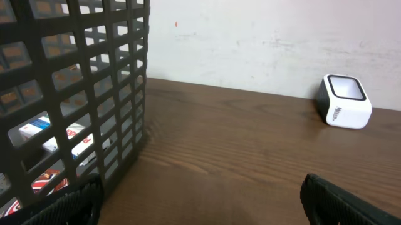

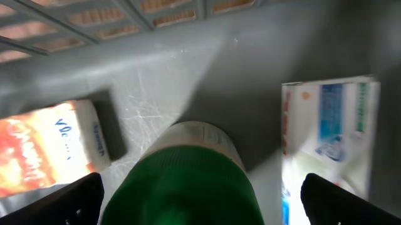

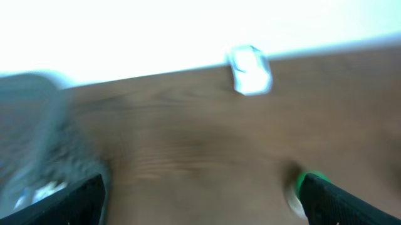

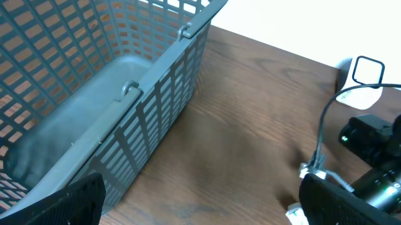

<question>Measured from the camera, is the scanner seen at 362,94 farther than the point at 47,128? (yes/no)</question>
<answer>yes</answer>
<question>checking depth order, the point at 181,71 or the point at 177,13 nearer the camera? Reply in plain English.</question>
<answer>Pretty sure it's the point at 181,71.</answer>
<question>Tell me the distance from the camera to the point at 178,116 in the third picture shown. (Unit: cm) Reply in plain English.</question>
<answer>Somewhere near 56.9 centimeters.</answer>
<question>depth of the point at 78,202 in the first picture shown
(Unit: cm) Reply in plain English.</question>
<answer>Depth: 7.7 centimeters.</answer>
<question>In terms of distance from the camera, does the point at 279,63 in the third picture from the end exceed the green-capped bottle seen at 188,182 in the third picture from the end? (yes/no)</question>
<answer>yes</answer>
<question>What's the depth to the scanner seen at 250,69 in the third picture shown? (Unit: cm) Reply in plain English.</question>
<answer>57.2 centimeters.</answer>
